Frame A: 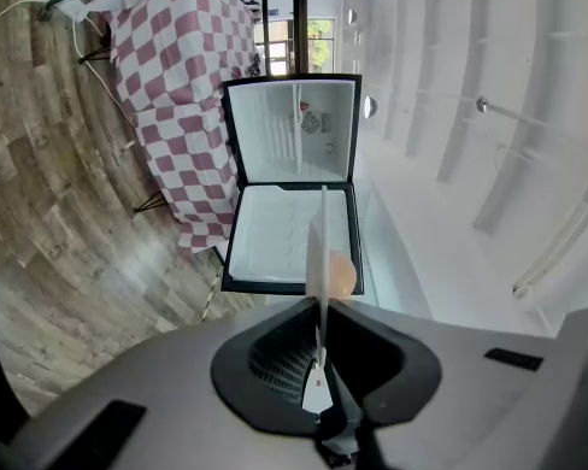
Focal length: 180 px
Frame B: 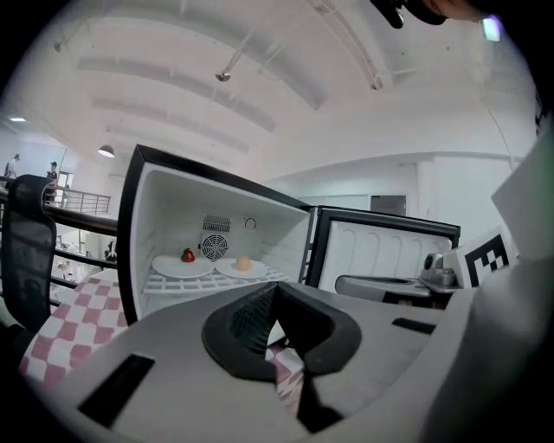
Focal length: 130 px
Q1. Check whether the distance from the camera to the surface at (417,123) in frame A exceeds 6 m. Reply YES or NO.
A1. NO.

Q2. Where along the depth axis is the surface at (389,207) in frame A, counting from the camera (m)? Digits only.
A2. 2.66

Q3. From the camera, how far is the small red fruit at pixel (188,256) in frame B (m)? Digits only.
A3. 0.30

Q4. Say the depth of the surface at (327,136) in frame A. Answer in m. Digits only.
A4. 0.75

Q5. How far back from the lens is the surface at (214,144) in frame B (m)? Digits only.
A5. 3.29

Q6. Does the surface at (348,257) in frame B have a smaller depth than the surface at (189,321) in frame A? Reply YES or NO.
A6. YES.

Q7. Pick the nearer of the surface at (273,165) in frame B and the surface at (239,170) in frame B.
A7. surface at (273,165) in frame B

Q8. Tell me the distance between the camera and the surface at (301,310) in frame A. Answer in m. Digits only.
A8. 0.10

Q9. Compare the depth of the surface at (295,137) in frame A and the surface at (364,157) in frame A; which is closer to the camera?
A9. surface at (295,137) in frame A

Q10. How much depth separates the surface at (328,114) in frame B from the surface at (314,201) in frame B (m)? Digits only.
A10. 1.89

